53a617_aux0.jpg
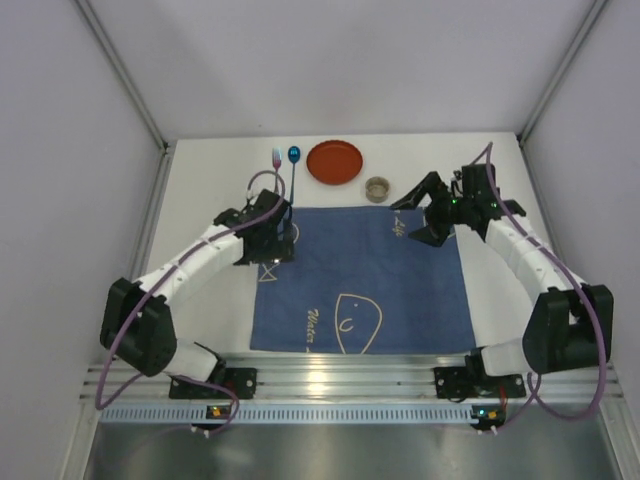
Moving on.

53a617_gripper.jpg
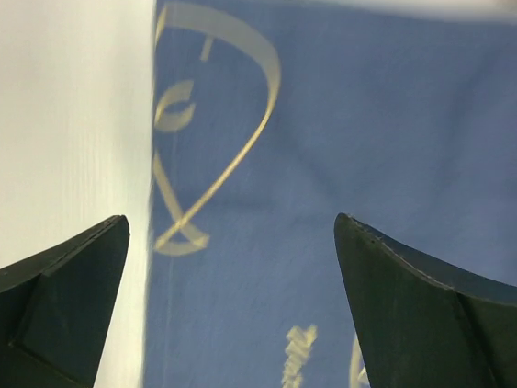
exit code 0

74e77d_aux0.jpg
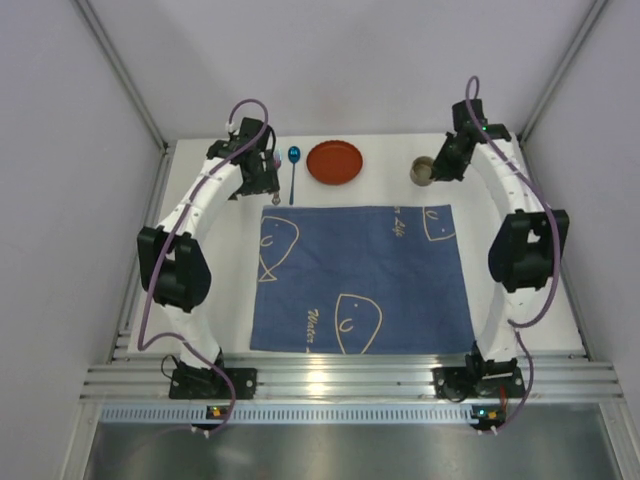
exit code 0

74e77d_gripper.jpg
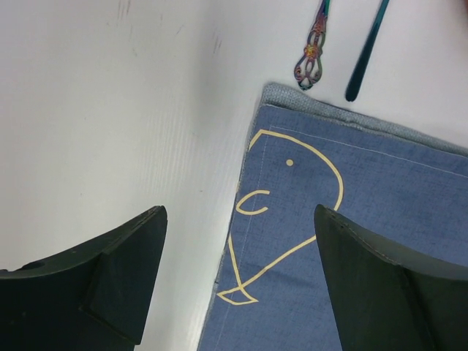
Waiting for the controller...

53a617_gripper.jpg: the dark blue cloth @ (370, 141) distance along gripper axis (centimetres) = 15.7
